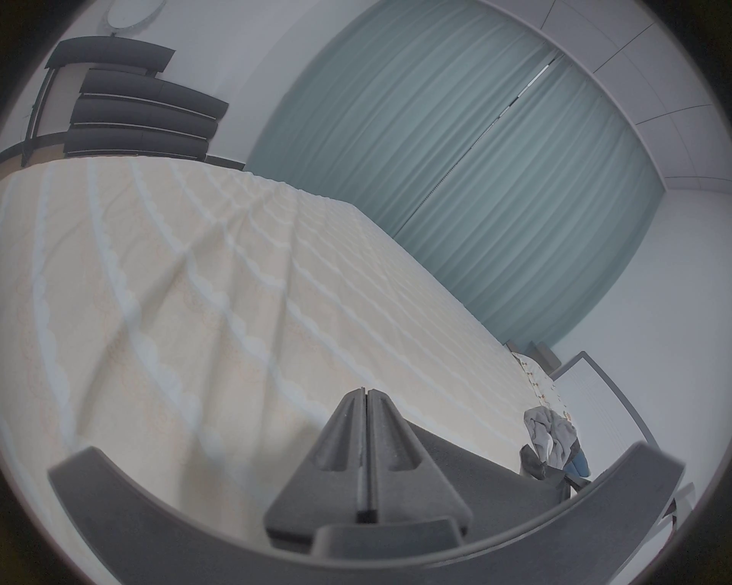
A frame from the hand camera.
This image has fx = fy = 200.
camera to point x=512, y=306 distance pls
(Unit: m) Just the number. 1.33
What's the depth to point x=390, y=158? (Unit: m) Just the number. 1.27
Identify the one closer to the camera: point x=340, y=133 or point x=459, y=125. point x=459, y=125
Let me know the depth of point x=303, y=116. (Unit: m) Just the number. 1.30
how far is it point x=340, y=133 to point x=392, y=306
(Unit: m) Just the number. 1.58
